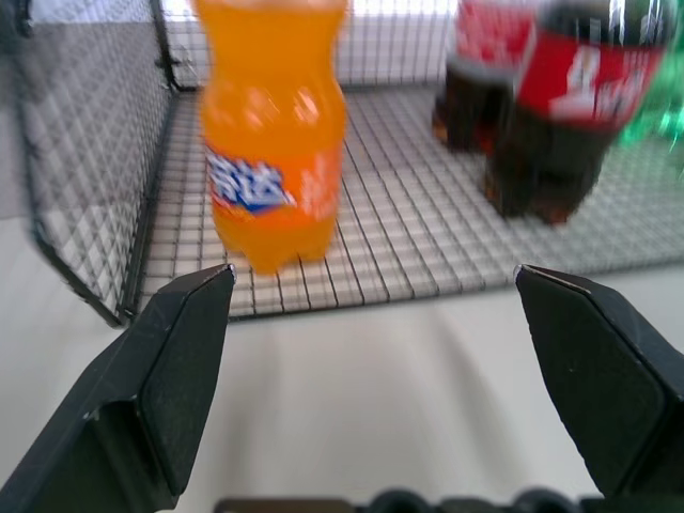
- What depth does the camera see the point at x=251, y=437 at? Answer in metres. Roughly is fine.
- 0.17 m.
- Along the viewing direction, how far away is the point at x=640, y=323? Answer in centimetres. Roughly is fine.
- 7 cm.
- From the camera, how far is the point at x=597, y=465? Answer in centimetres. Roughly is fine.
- 7 cm.
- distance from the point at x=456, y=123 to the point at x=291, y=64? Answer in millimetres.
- 210 mm.
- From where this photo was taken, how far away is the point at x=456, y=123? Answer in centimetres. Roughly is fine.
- 33 cm.
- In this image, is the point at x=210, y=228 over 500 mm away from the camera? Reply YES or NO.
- NO.
